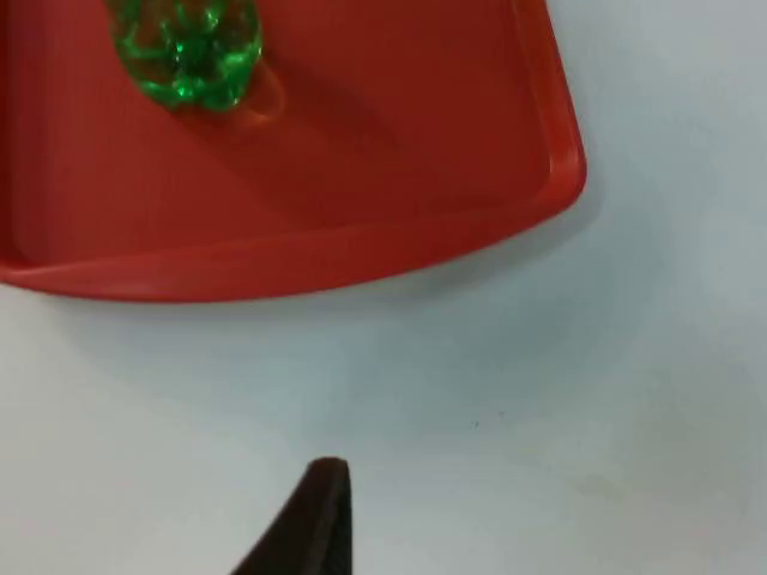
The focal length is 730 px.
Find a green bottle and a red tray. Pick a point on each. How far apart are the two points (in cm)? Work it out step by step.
Green bottle: pixel (187, 50), depth ≈ 30.1 cm
Red tray: pixel (422, 143), depth ≈ 32.8 cm
Gap across the image ≈ 10.2 cm
Depth gap = 32.8 - 30.1 = 2.7 cm
Total distance = √(gap across the image² + depth gap²) = √(10.2² + 2.7²) = 10.6 cm
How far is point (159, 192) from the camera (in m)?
0.319
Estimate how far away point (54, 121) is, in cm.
32.8
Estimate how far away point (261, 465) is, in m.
0.286
